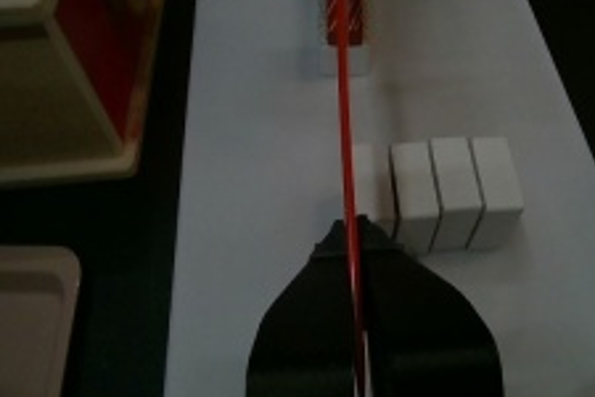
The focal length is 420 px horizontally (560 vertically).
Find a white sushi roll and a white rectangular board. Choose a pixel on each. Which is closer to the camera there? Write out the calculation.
White sushi roll: pixel (448, 194), depth ≈ 21.6 cm
White rectangular board: pixel (265, 157), depth ≈ 27.3 cm
Compare the depths: 21.6 < 27.3
Closer: white sushi roll
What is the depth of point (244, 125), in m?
0.284
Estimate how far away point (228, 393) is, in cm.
21.3
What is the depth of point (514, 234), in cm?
25.3
